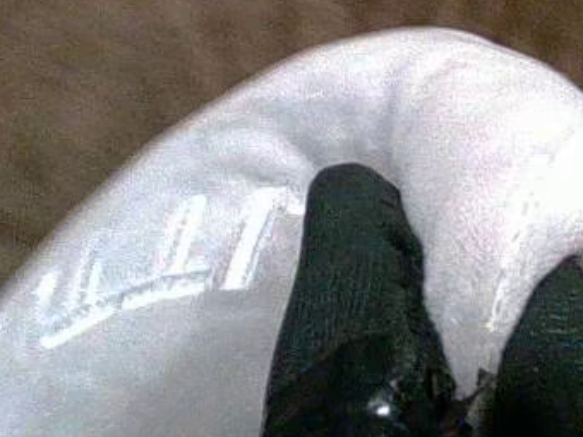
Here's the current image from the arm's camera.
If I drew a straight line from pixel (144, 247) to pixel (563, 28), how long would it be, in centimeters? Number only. 34.0
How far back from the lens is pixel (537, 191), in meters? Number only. 0.063
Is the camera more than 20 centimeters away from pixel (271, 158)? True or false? false
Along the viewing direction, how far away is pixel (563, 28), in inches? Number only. 15.2
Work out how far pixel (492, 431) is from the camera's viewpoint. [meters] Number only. 0.061
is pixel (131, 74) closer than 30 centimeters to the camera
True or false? false
